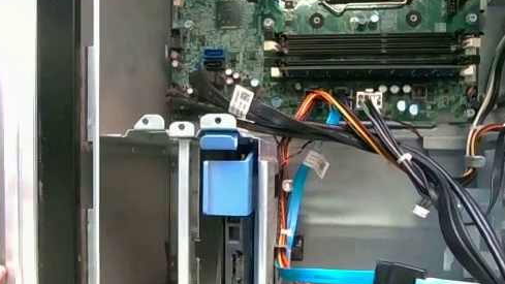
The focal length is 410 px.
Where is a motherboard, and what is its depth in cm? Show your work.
Position in the image: (358, 10)
Endpoints: (173, 16), (478, 23)
Apparent span = sqrt((478 - 173)^2 + (23 - 16)^2) = 305 px
True span: about 24.0 cm
Distance = focal length * true span / apparent span = 410 * 24.0 / 305 = 32.3 cm
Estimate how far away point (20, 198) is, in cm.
38.1
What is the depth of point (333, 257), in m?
0.35
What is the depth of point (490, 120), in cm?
31.5
